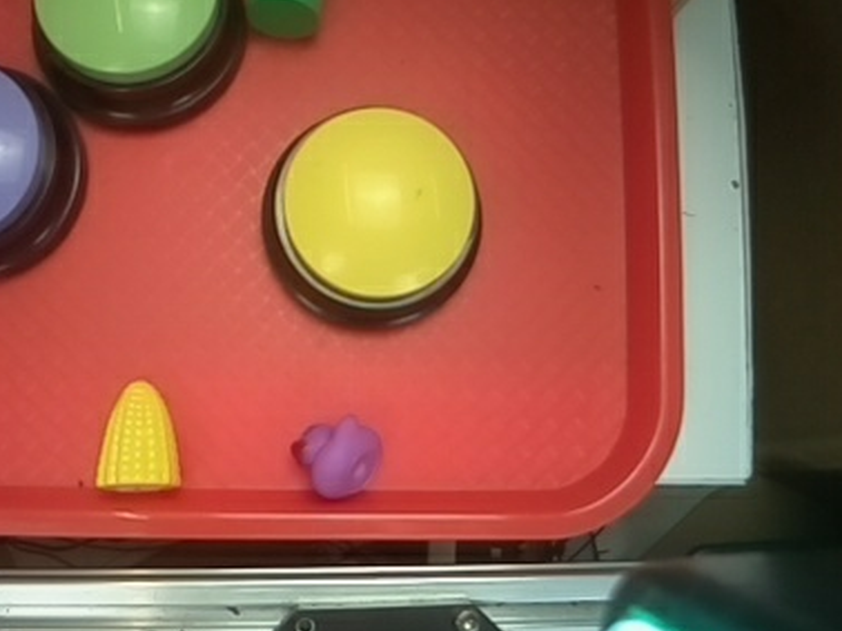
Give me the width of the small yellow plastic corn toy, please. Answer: about 0.027 m
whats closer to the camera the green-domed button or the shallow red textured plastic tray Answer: the green-domed button
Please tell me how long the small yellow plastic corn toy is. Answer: about 0.043 m
